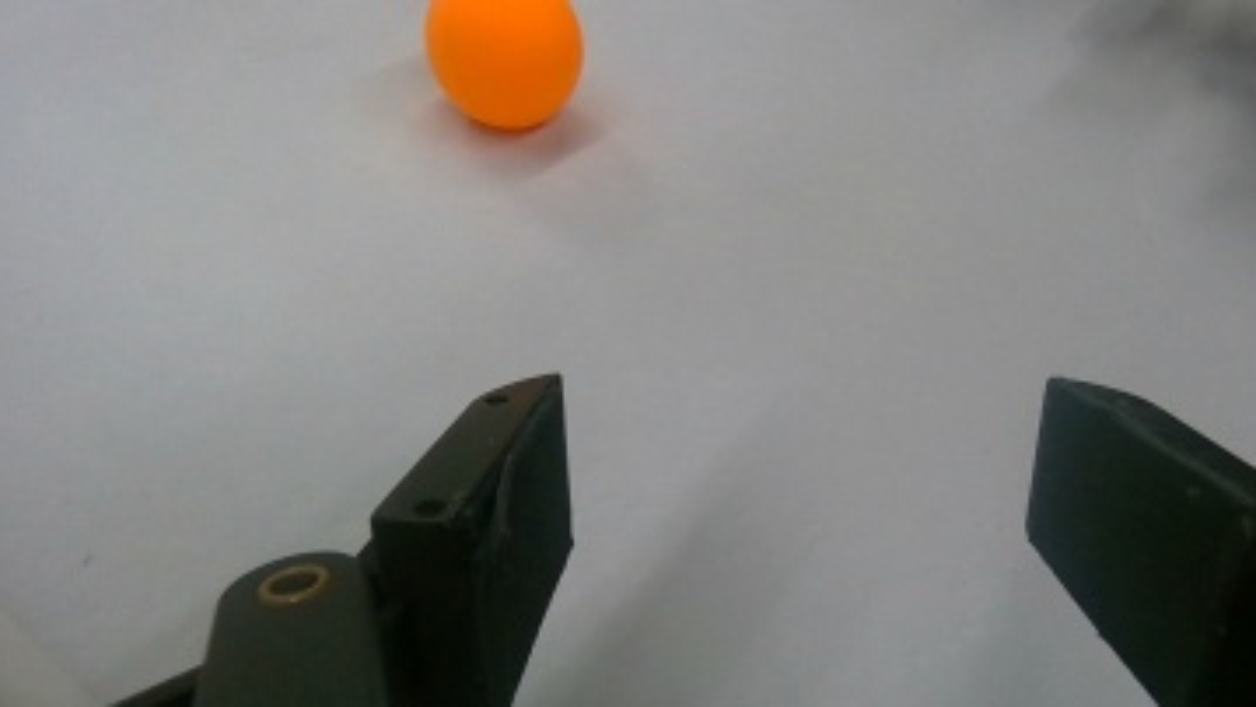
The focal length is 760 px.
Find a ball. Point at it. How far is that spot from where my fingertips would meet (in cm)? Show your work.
Where the fingertips would meet: at (792, 434), depth ≈ 11.2 cm
Ball: at (505, 61), depth ≈ 18.7 cm
Ahead = object depth − fingertip depth = 18.7 − 11.2 = 7.5 cm
Right of the fingertips ≈ -6.4 cm
Down from the fingertips ≈ -9.1 cm
Straight-line distance = √(ahead² + right² + down²) = √(7.5² + (-6.4)² + (-9.1)²) = 13.4 cm
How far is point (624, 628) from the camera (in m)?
0.14
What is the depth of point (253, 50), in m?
0.21
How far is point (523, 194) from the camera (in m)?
0.20
